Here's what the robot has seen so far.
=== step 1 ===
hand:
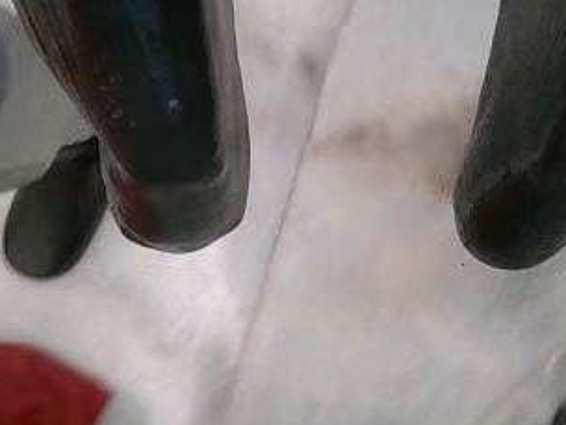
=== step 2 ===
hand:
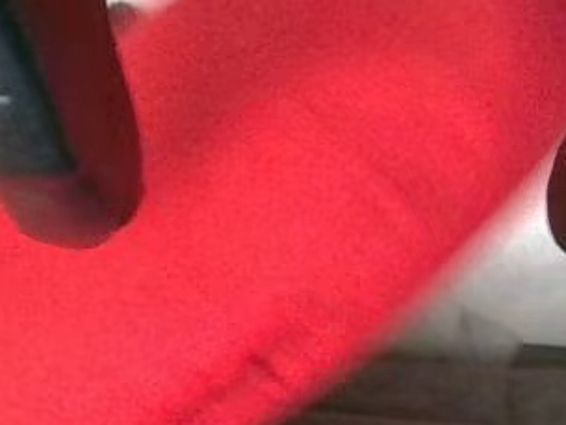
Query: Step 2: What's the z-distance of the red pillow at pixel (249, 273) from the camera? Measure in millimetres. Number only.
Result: 114
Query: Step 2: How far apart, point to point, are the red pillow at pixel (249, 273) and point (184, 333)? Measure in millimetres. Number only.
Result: 14
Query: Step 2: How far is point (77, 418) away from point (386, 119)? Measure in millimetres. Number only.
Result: 70
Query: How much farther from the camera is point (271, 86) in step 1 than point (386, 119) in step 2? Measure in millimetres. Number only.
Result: 505
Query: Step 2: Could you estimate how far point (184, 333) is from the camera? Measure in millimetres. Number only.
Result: 115
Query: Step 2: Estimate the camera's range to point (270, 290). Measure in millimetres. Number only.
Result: 114
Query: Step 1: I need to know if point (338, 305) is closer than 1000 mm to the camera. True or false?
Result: True
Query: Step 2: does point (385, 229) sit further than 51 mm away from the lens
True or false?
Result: True
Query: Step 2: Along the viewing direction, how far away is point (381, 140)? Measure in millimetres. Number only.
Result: 114
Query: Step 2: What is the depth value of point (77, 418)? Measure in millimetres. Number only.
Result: 120
